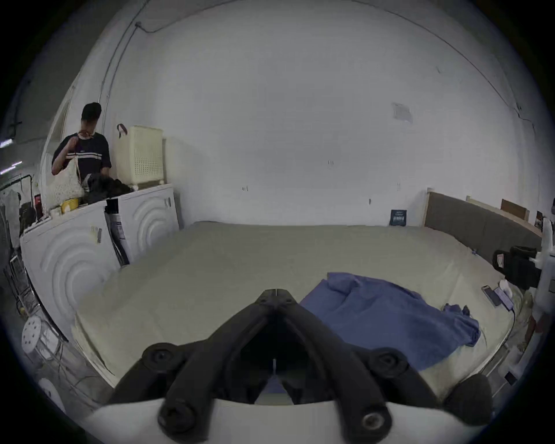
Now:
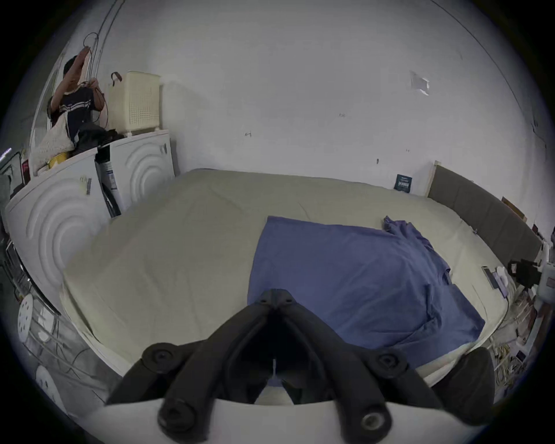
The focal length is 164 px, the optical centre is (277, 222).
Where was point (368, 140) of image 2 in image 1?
[358, 182]
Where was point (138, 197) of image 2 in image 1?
[145, 247]
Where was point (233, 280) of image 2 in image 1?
hidden
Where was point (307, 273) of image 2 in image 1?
hidden
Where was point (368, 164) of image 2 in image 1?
[360, 205]
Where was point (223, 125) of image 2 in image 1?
[221, 180]
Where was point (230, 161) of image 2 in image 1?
[230, 214]
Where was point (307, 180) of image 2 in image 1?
[302, 230]
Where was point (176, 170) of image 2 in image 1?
[180, 223]
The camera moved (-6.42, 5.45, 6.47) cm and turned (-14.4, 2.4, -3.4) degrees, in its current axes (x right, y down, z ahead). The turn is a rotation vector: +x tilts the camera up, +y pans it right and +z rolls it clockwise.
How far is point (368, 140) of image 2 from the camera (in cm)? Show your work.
In image 1: (358, 182)
Lens distortion: too large to triangulate
Depth by eye ≈ 97.3 cm
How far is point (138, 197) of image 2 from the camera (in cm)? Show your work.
In image 1: (145, 247)
Lens distortion: too large to triangulate
Depth by eye ≈ 73.1 cm
